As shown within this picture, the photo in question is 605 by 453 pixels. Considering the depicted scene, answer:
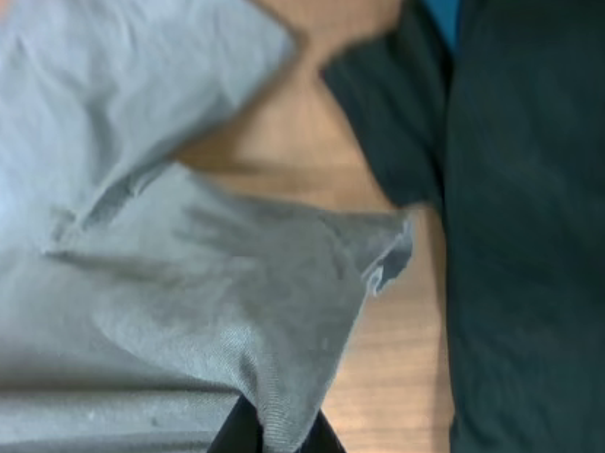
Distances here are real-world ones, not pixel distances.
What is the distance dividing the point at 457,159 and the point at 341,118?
103mm

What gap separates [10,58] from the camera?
47.3cm

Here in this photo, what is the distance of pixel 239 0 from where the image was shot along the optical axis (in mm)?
426

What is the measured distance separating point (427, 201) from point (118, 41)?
0.326 meters

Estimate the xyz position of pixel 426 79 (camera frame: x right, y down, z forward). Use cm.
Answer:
(10.0, -11.9, 39.2)

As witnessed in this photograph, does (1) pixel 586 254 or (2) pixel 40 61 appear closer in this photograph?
(1) pixel 586 254

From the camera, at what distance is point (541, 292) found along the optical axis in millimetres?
380

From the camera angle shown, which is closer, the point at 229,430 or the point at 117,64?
the point at 229,430

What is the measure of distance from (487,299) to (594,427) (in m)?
0.126

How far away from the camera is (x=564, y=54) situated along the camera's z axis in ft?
1.165

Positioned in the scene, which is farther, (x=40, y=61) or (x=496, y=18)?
(x=40, y=61)

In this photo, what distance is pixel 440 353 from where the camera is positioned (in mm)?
405

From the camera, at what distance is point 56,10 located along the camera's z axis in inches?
18.09

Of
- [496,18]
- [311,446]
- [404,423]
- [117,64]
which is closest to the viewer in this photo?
[311,446]

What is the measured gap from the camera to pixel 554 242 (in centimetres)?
37.6

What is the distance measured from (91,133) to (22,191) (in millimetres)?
104

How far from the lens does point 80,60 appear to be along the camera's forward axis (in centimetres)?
45.7

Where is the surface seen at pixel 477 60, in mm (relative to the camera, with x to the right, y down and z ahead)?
(133, -127, 371)

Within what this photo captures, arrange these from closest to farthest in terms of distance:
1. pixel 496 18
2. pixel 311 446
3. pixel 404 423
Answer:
pixel 311 446 < pixel 496 18 < pixel 404 423

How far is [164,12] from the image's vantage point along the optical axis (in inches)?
17.30

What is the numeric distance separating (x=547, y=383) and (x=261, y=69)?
0.355 metres

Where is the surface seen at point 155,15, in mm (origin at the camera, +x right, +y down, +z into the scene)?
(-139, -199, 441)

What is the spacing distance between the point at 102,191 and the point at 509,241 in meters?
0.365
